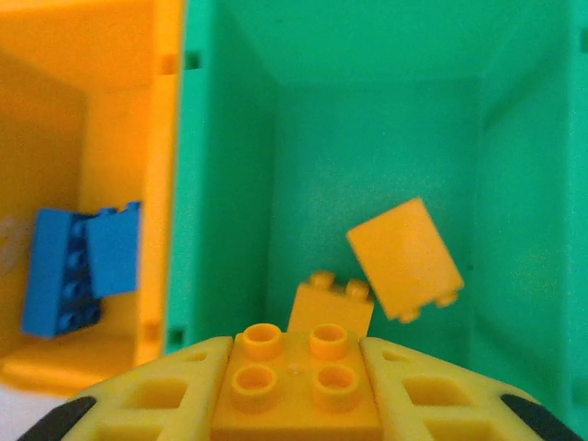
Q: If this shot were displayed mirrored, like a selfie preview, is the orange brick at x=322, y=302 on the left or right of the blue brick at x=62, y=305?
Options: right | left
A: left
Q: If the picture were mirrored vertically, on which side of the orange brick at x=322, y=302 would the blue brick at x=62, y=305 show up, right or left?
Options: right | left
A: left
